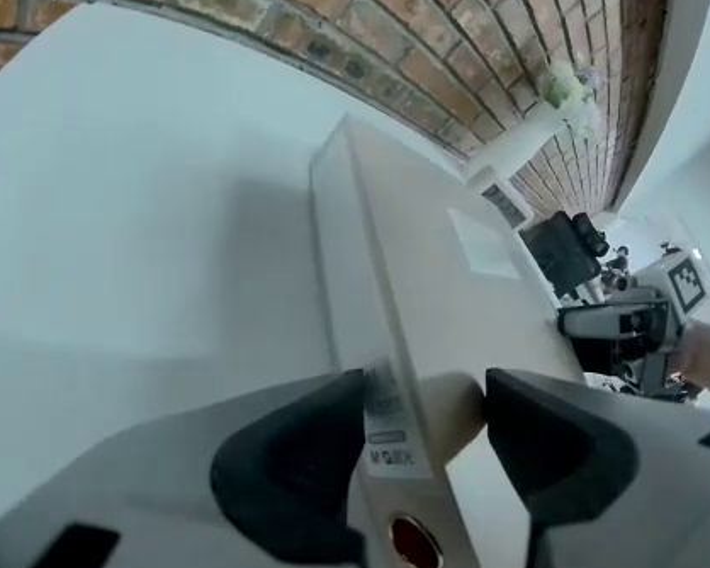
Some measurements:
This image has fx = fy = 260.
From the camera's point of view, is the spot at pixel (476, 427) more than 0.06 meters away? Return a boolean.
True
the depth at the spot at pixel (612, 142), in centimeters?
66.6 centimeters
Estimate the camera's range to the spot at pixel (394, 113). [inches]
15.6 inches
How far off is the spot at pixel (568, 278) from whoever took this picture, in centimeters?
128.4 centimeters
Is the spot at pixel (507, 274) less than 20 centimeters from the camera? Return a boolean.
True
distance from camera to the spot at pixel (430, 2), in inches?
8.5 inches
